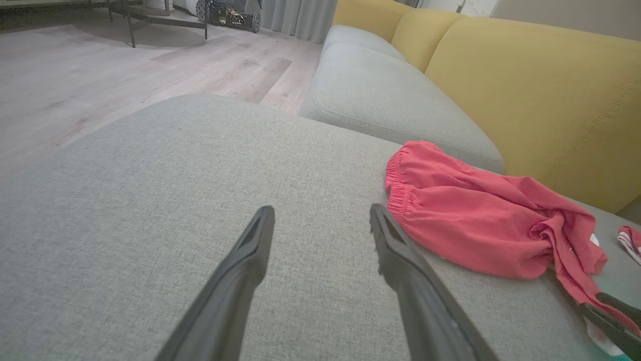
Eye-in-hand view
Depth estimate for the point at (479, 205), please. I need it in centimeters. 24.0 cm
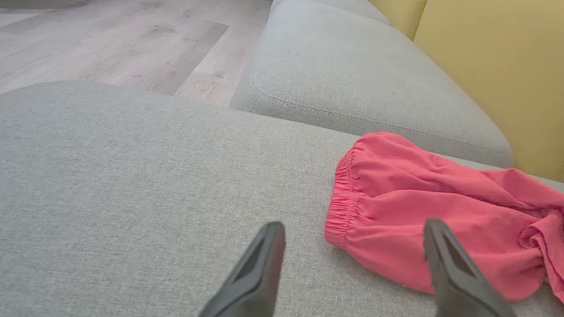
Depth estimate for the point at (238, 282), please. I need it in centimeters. 8.3 cm
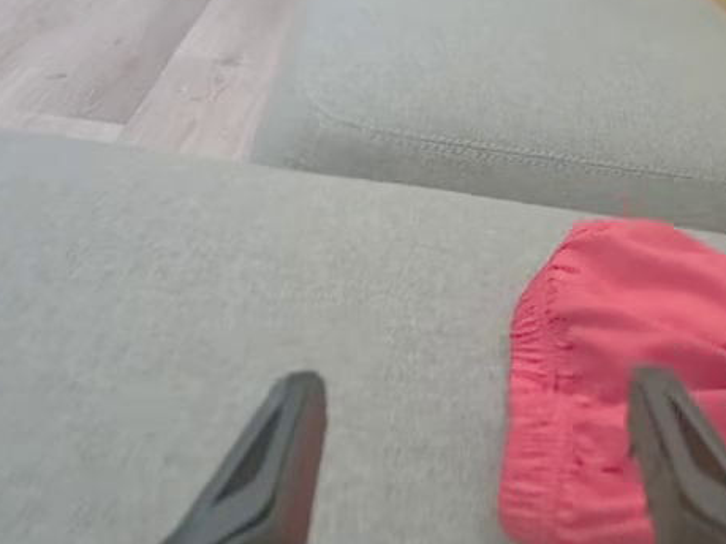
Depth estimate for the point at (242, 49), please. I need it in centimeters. 159.9 cm
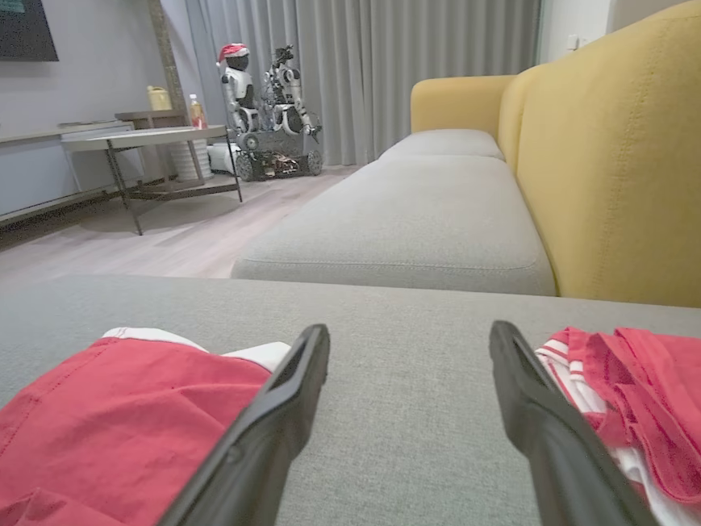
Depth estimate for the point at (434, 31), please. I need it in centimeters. 335.3 cm
